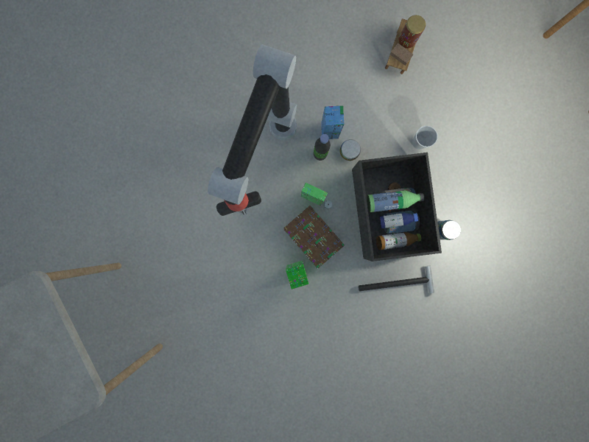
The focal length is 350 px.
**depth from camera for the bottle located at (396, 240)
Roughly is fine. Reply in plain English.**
Depth: 1.4 m.

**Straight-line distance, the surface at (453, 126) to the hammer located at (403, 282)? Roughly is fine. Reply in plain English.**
~0.7 m

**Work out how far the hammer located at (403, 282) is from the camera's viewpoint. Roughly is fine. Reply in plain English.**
Somewhere near 1.4 m.

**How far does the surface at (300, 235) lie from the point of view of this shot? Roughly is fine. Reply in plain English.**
1.4 m, roughly.

